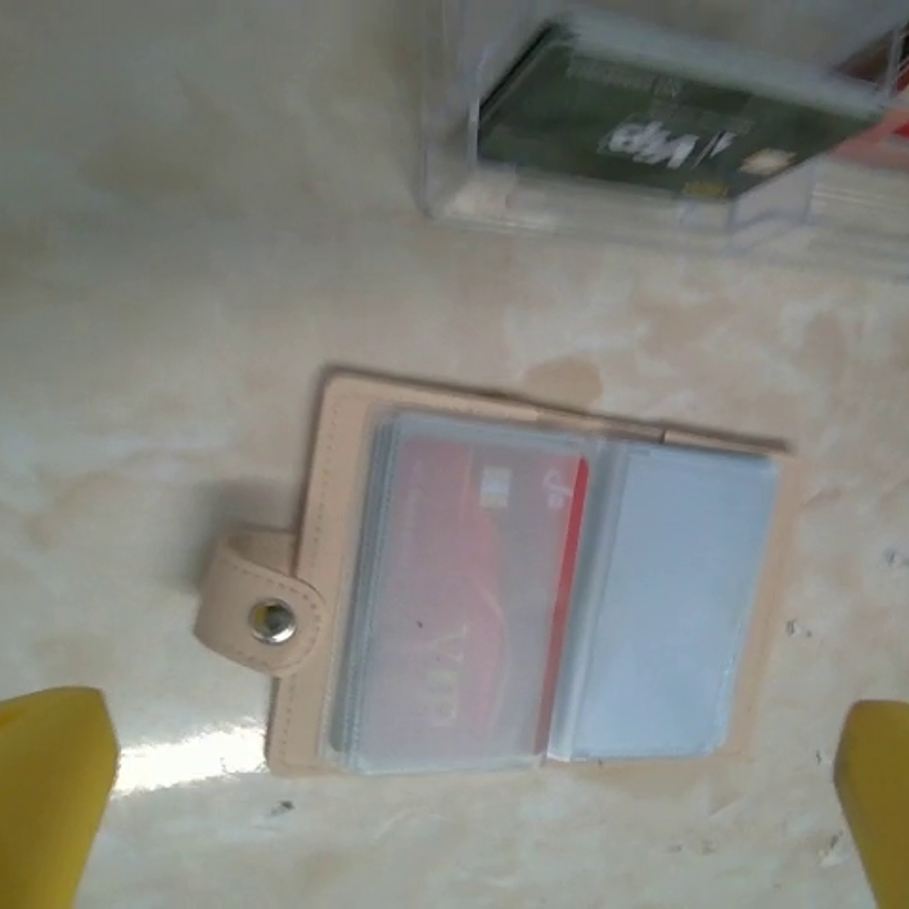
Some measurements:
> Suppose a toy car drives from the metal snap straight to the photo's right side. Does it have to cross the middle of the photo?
yes
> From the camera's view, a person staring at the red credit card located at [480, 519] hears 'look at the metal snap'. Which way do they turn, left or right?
left
